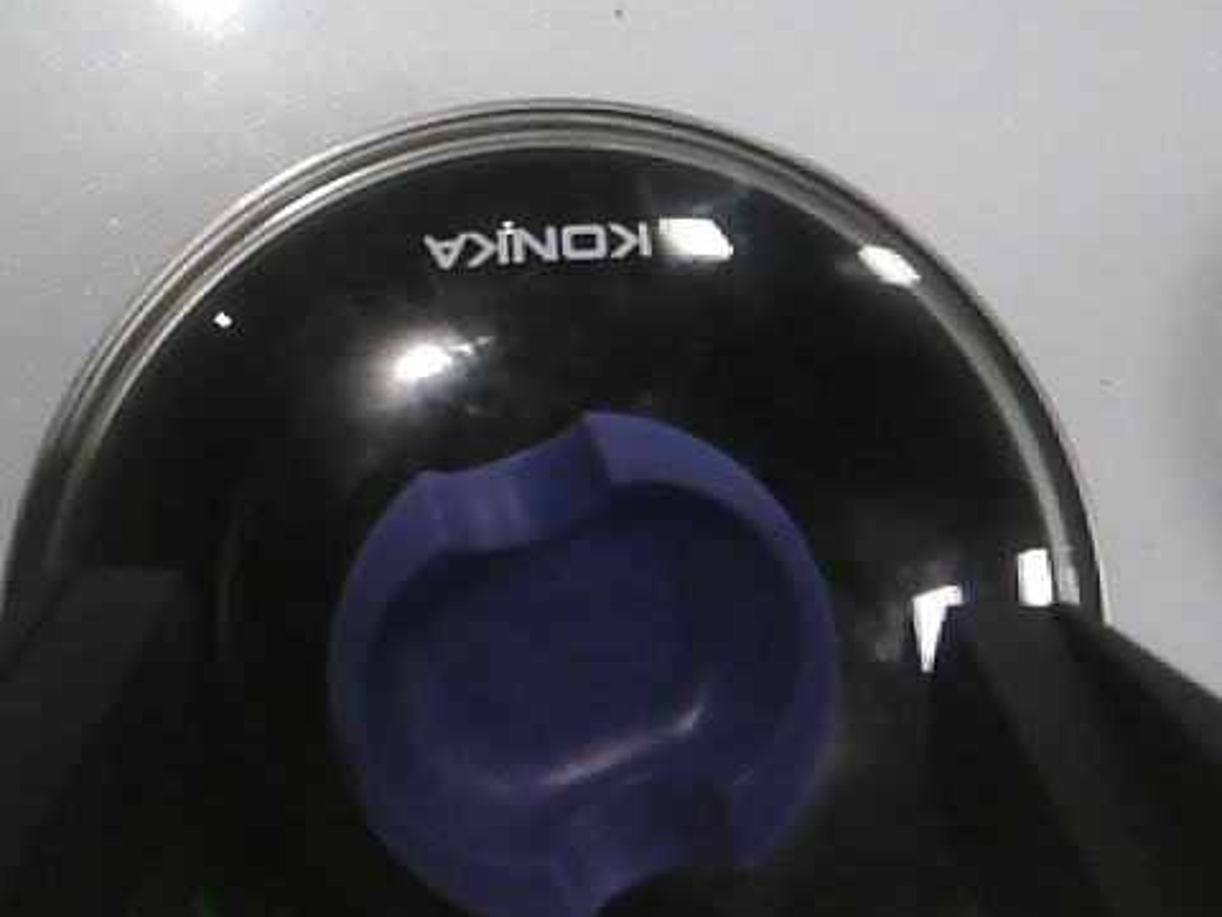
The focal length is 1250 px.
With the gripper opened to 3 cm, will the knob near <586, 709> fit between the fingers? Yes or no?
No

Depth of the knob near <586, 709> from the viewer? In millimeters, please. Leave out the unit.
146

